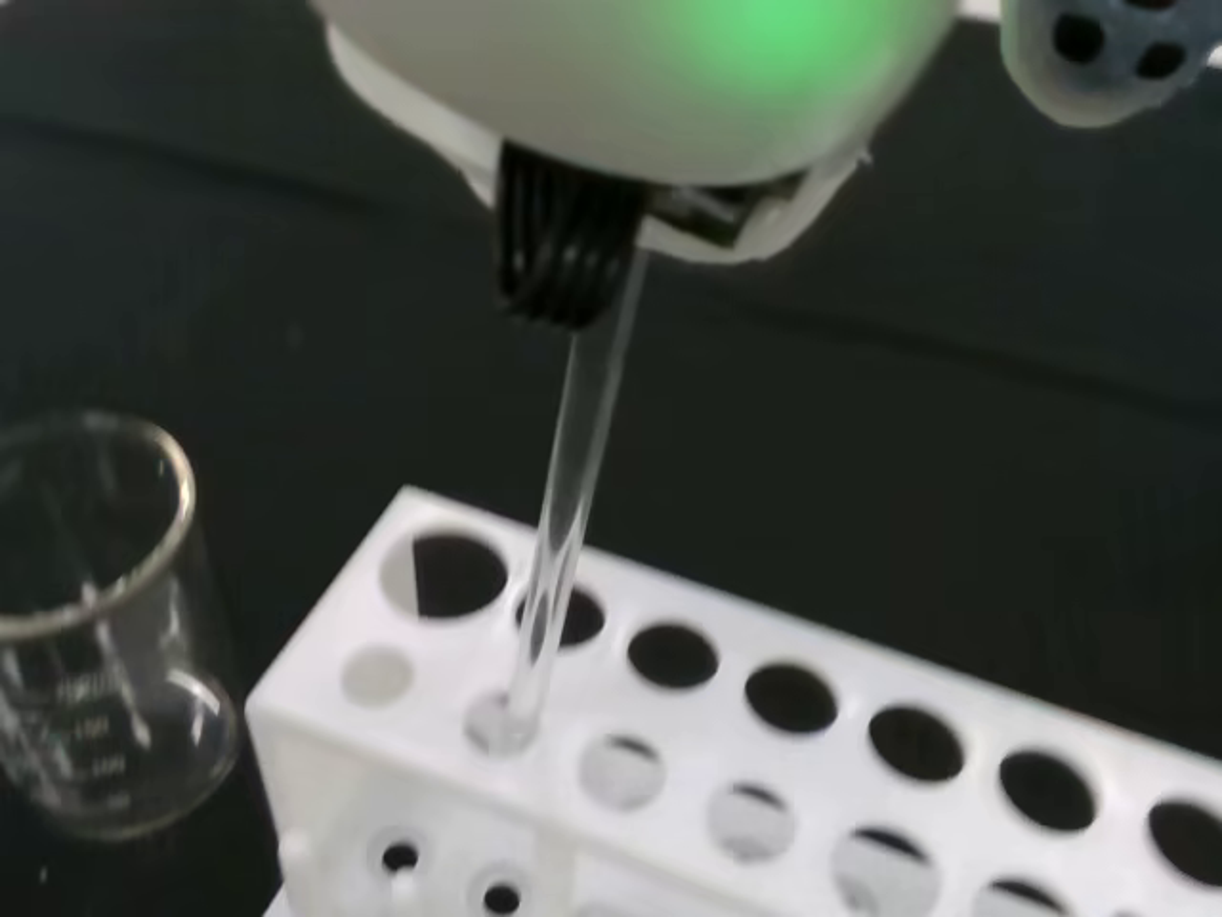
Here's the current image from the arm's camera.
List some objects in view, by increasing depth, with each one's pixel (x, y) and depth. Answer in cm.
- white test tube rack: [697, 751], 25.2 cm
- glass beaker: [119, 719], 28.9 cm

